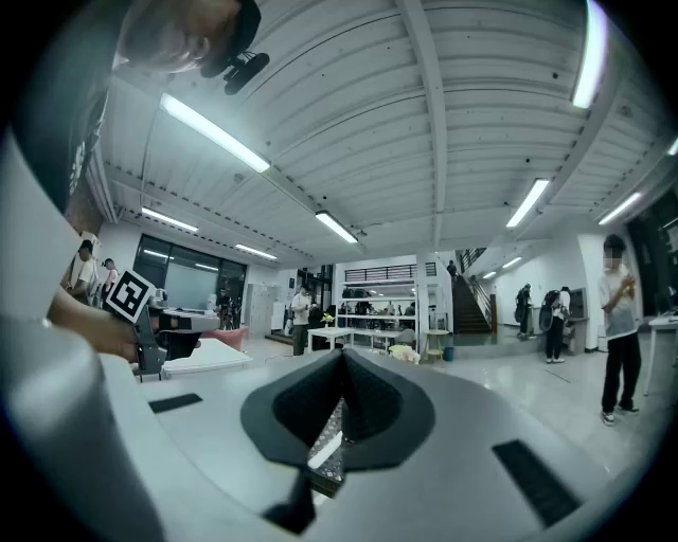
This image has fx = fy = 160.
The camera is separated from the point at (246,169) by 68 in.
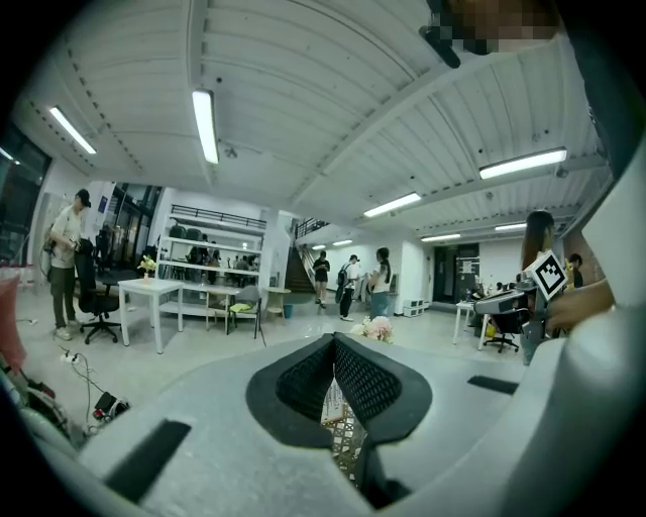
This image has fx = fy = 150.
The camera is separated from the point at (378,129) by 51 in.
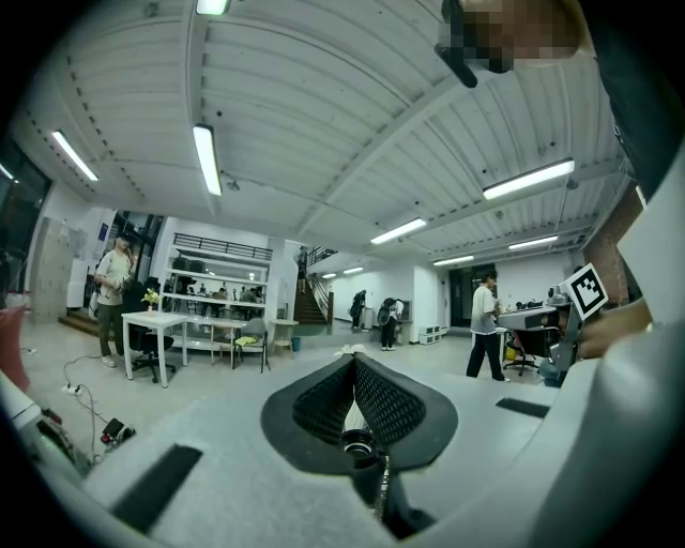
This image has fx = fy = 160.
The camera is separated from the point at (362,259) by 221 in.
